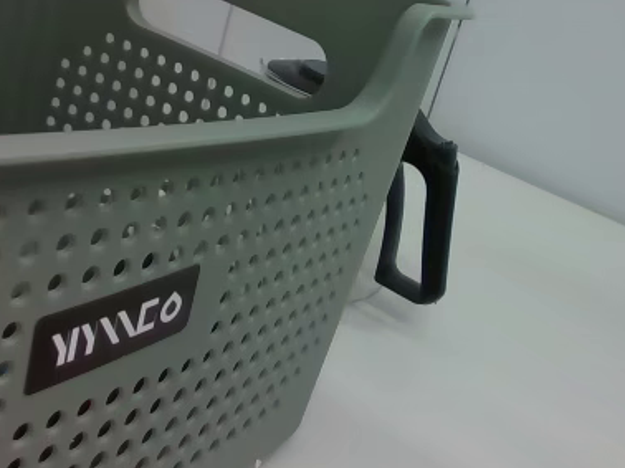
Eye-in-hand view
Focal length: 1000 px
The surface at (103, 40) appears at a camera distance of 48.0 cm.
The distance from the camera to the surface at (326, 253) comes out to 35.5 cm.
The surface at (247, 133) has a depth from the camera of 25.9 cm.
